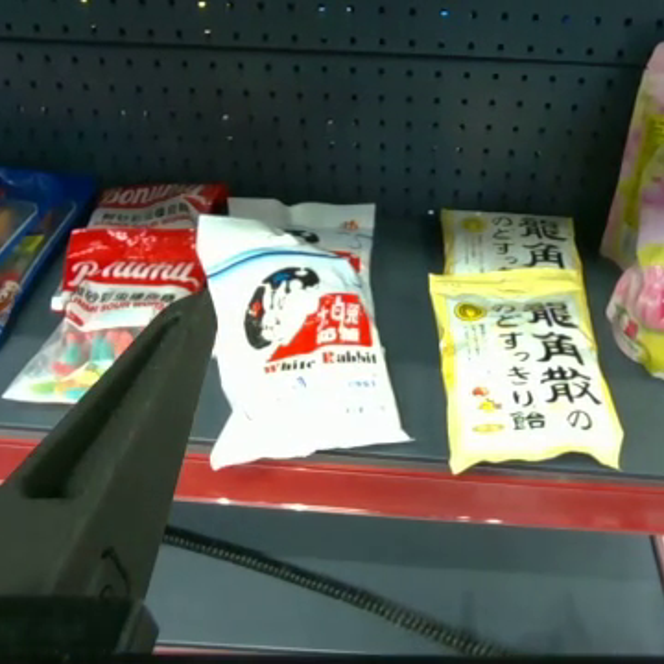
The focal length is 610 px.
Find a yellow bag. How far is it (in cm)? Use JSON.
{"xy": [530, 404], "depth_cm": 44.9}
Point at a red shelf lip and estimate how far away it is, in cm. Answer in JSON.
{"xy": [567, 500], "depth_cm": 43.5}
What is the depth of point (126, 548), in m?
0.088
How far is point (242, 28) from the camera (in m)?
0.491
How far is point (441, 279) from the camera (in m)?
0.541
